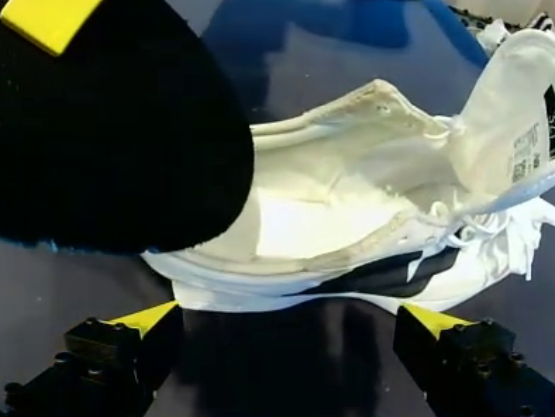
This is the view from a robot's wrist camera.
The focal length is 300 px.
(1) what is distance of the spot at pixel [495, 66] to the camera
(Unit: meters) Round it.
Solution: approximately 0.09 m
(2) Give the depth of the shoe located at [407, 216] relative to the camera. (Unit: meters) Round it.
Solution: approximately 0.09 m
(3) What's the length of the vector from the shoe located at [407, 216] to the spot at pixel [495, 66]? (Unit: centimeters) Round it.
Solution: approximately 8 cm
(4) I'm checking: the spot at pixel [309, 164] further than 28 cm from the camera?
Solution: no
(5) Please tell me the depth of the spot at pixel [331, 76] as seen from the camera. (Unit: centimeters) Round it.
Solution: approximately 28 cm
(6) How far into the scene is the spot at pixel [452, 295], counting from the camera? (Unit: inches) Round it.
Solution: approximately 6 in
